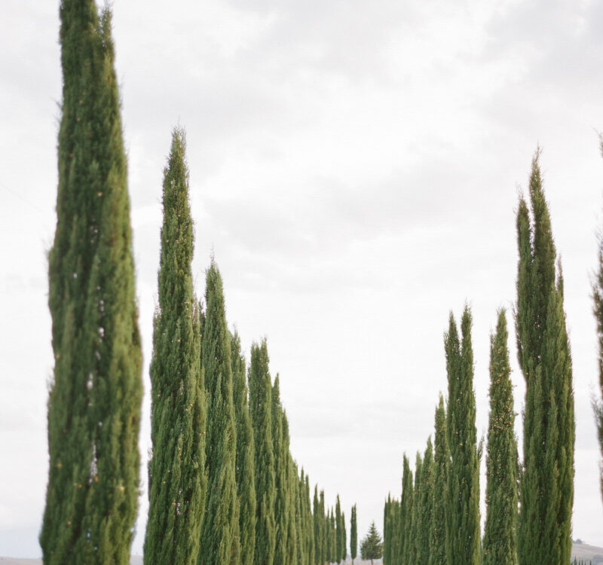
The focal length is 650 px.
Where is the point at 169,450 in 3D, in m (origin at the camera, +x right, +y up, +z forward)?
(-2.11, -2.67, 10.34)

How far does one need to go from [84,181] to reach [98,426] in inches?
98.7

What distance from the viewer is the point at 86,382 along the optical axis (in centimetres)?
627

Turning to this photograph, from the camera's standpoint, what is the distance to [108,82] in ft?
23.4

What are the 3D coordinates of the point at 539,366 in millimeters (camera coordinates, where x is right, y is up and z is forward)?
(3891, -1375, 10609)

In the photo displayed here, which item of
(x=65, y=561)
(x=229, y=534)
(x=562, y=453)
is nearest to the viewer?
(x=65, y=561)

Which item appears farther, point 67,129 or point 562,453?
point 562,453

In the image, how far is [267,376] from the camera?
19297mm

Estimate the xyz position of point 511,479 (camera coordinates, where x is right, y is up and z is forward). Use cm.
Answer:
(449, -422, 1388)

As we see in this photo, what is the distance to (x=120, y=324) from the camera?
6355mm

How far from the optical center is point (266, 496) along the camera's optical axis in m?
18.1

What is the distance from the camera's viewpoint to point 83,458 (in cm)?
609

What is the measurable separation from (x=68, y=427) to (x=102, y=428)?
30cm

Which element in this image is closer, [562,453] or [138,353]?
[138,353]

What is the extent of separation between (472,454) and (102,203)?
10.7 metres

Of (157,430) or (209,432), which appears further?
(209,432)

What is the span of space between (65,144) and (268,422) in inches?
529

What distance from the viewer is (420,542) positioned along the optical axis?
2088cm

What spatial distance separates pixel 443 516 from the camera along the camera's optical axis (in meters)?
17.7

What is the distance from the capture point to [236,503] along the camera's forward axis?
46.1 feet

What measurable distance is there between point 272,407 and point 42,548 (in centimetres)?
1586

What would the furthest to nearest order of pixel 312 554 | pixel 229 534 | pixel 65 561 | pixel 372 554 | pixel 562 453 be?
pixel 372 554 > pixel 312 554 > pixel 229 534 > pixel 562 453 > pixel 65 561

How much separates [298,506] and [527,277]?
2163cm
